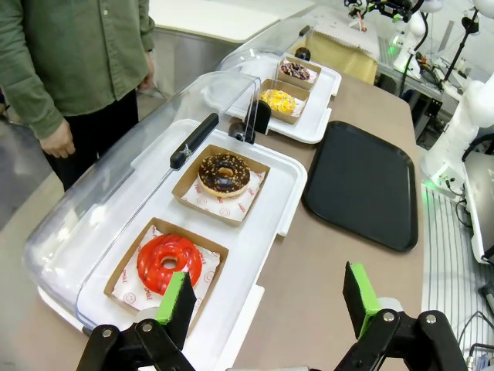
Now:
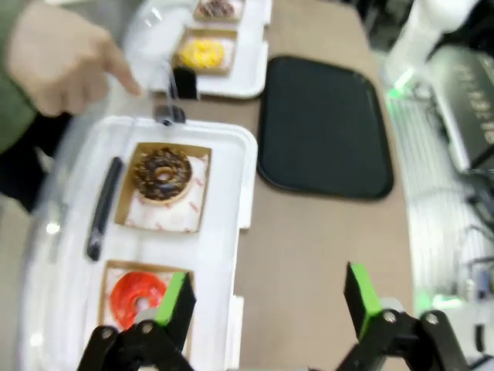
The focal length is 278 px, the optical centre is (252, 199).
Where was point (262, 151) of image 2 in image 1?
[309, 185]
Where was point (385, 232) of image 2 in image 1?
[401, 280]
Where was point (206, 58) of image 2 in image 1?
[280, 104]
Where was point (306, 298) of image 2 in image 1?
[320, 314]
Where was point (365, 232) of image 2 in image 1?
[384, 274]
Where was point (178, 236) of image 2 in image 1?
[222, 225]
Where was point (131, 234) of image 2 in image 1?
[182, 208]
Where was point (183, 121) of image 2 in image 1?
[251, 142]
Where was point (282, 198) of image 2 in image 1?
[318, 225]
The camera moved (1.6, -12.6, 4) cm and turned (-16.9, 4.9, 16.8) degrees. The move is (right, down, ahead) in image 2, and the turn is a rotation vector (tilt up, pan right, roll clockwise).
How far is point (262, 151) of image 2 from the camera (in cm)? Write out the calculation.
Match in image 1: (309, 185)
Lens distortion: small
With the camera's turn undone = (309, 185) rotated by (16.9, -4.9, -16.8) degrees = (269, 87)
Shift in y = 87 - 151 = -64 px
Pixels from centre = 87 - 199 = -112 px
Depth = (focal length * move down - pixels from centre * move ahead) / shift = (278 * (-12.6) - (-112) * 4) / (-64) = (-3502.8 - (-448)) / (-64) = -3054.8 / (-64) = 47.7 cm
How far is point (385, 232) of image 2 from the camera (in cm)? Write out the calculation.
Match in image 1: (401, 280)
Lens distortion: too large to triangulate
Depth: about 44.9 cm
